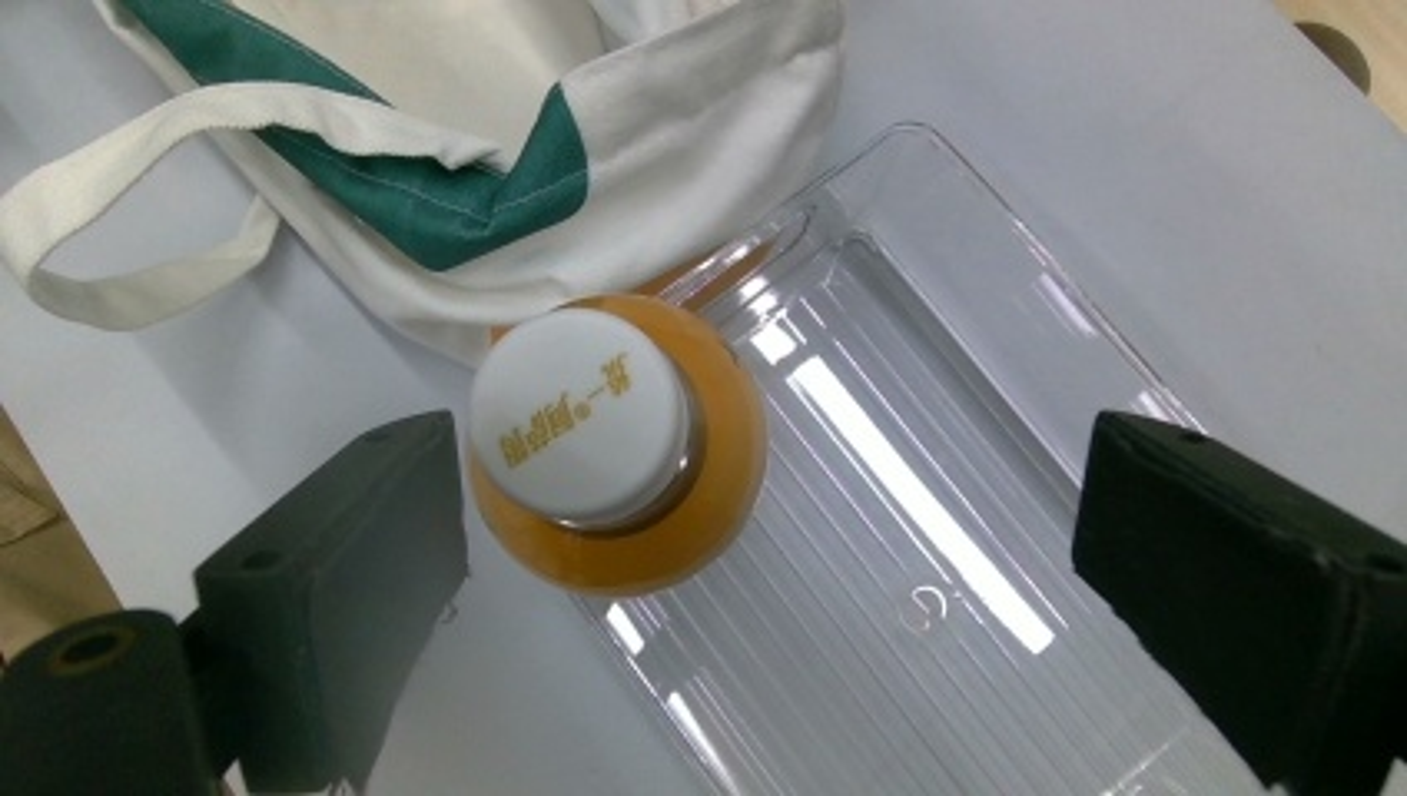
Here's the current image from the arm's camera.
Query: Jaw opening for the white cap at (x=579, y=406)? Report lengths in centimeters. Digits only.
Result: 3
